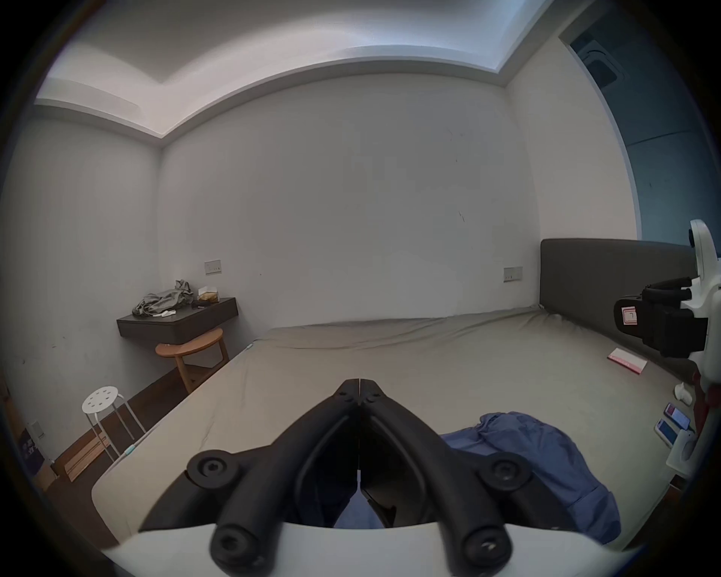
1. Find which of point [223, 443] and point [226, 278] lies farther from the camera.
point [226, 278]
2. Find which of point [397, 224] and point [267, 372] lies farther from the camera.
point [397, 224]
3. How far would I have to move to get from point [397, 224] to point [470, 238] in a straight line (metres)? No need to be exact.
0.5
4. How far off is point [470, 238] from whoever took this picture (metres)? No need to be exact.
1.3
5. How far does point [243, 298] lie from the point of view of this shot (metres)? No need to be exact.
1.4
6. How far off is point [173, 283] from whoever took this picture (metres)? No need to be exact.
1.4
